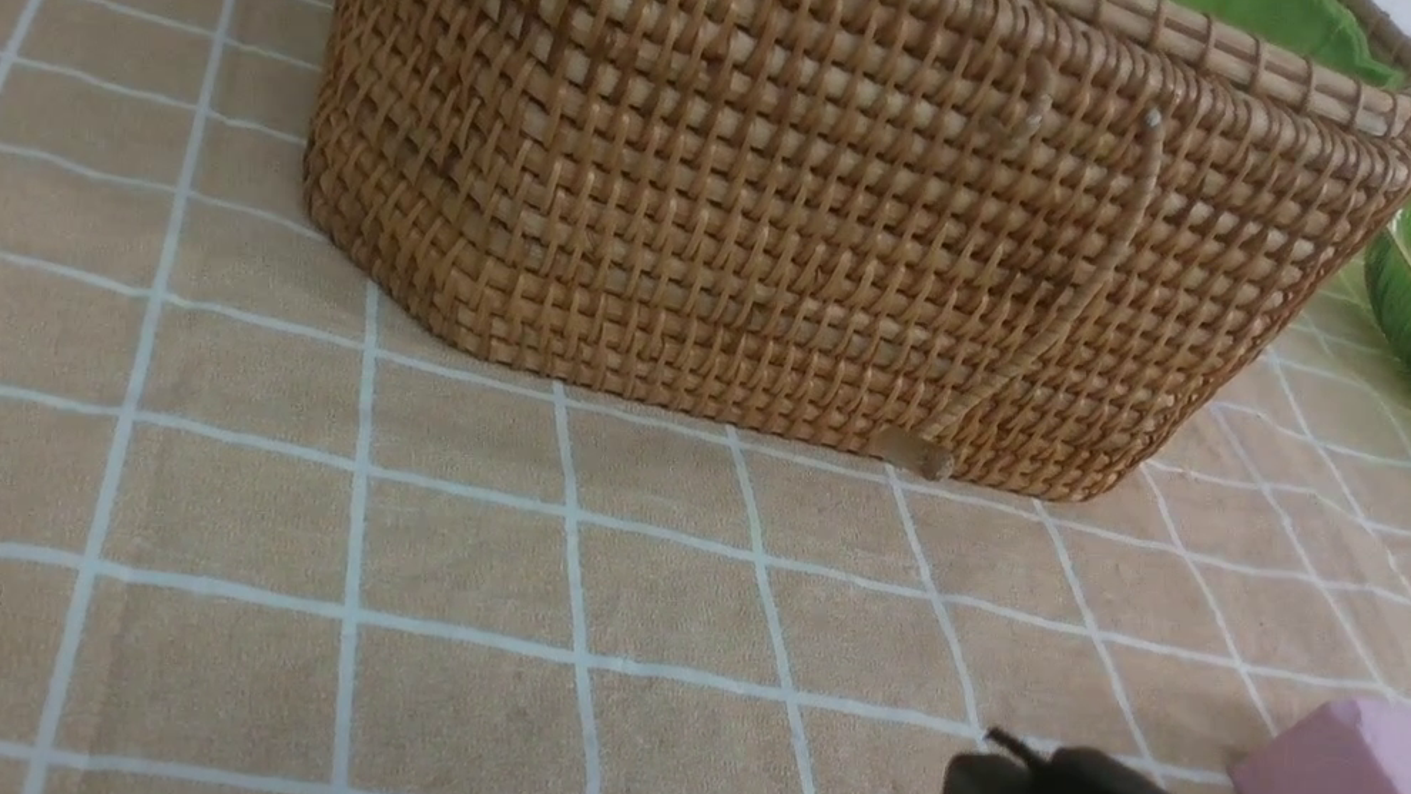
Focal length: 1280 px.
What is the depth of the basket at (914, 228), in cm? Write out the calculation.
Physical size: about 23.9 cm
Edge pixels: (339, 245), (1361, 245)
Size in the image = 1361 - 339 = 1022 px
Depth = focal length * physical size / size in the image = 1280 * 23.9 / 1022 = 29.9 cm
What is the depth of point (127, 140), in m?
0.33
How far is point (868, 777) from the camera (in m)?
0.28
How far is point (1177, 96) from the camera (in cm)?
26.0
